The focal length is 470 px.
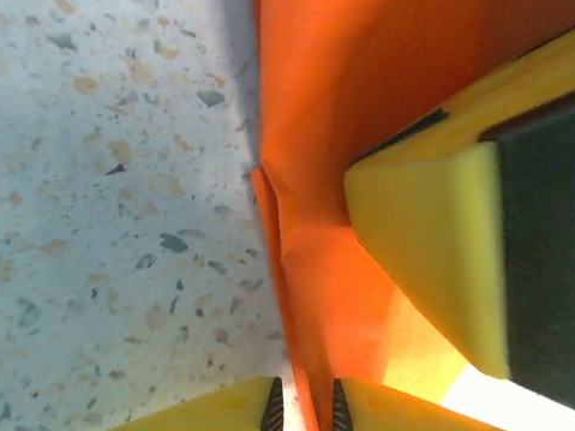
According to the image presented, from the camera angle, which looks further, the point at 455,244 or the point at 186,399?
the point at 186,399

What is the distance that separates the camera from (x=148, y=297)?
86 millimetres

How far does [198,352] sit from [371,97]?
0.059 meters

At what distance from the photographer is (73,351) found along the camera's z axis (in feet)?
0.278

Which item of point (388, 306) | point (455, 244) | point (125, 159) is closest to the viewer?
point (455, 244)

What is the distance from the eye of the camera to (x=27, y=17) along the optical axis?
0.232ft

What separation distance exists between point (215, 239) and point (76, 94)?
33mm

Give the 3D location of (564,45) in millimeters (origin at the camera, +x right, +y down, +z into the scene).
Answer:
(42, -26, 70)

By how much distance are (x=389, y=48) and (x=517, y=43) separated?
0.096 feet

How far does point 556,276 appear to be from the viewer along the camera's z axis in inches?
2.06

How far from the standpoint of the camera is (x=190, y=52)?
0.078 m

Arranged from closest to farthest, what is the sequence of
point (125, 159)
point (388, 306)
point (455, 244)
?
point (455, 244), point (125, 159), point (388, 306)

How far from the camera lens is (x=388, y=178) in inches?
2.79

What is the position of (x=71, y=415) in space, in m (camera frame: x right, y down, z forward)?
(-0.041, 0.038, 0.088)

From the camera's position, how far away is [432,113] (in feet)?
0.276

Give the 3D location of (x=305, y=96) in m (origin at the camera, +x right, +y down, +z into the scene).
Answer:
(0.003, -0.021, 0.084)

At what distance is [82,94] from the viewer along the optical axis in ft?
0.247

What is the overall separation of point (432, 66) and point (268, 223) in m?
0.044

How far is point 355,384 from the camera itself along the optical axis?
0.269 feet

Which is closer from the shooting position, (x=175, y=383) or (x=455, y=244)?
(x=455, y=244)

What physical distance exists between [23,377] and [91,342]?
0.013 m

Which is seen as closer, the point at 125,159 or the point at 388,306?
the point at 125,159

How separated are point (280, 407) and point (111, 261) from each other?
0.042 metres
